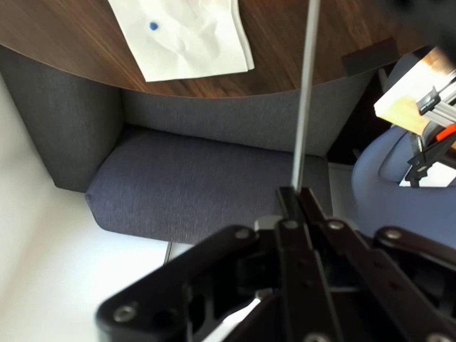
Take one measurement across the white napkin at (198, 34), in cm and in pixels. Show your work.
True size ≈ 12.1 cm
Endpoints: (126, 41), (243, 31)
Apparent size = √((243 − 126)² + (41 − 31)²) = 117 px
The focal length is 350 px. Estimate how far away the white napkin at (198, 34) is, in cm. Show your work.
Depth = focal length × true size / apparent size = 350 × 12.1 / 117 = 36.2 cm
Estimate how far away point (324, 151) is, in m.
1.433
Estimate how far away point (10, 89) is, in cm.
109.9
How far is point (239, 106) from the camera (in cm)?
121.9
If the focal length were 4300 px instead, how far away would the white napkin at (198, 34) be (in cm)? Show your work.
Depth = focal length × true size / apparent size = 4300 × 12.1 / 117 = 444.7 cm
